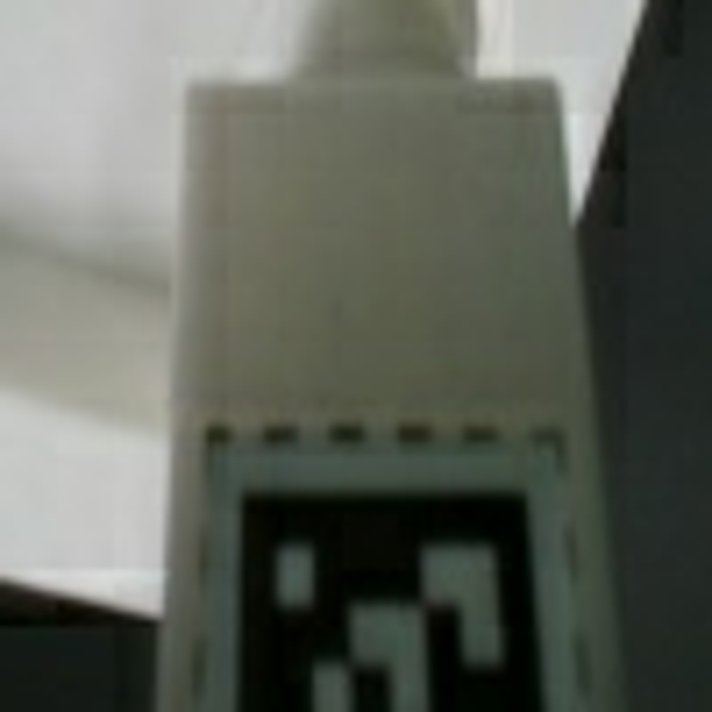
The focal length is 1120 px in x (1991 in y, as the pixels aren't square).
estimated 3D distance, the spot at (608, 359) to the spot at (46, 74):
12 centimeters
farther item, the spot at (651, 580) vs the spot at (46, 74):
the spot at (651, 580)
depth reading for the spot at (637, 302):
23 centimeters
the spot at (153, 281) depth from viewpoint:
22 centimeters
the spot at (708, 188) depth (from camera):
22 centimeters
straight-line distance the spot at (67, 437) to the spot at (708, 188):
12 centimeters
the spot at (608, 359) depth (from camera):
23 centimeters
